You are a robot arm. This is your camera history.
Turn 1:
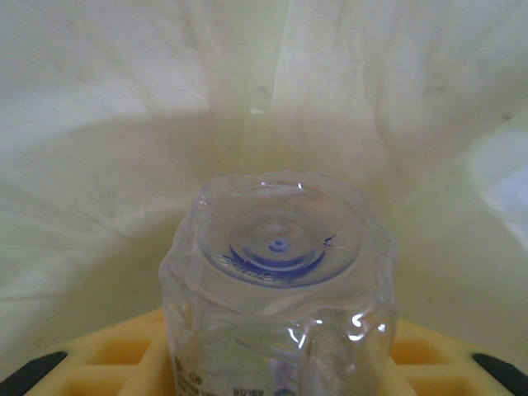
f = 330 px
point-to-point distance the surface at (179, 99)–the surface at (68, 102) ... 3.8 cm
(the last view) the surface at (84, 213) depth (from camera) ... 16.7 cm
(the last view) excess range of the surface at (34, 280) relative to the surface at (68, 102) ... 4.9 cm
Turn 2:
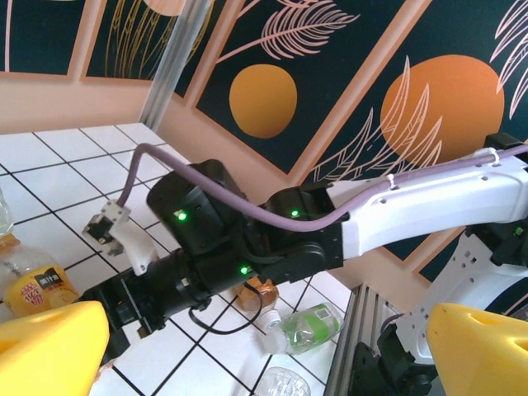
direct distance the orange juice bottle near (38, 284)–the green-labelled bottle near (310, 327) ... 37.6 cm
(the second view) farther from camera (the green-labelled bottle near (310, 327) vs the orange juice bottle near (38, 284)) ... the green-labelled bottle
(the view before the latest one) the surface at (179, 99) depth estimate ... 12.1 cm
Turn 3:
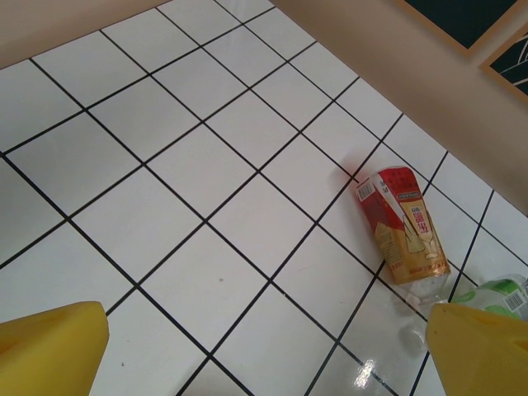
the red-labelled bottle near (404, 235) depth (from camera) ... 37.7 cm
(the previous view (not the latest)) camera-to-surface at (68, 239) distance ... 47.9 cm
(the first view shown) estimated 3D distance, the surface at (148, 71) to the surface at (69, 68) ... 2.4 cm
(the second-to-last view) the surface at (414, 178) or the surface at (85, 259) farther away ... the surface at (85, 259)
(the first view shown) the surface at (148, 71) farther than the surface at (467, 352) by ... 4.4 cm
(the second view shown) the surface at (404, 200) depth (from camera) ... 28.4 cm
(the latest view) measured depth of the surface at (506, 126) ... 54.0 cm
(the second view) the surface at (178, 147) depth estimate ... 91.7 cm
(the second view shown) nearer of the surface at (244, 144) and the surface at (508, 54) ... the surface at (508, 54)
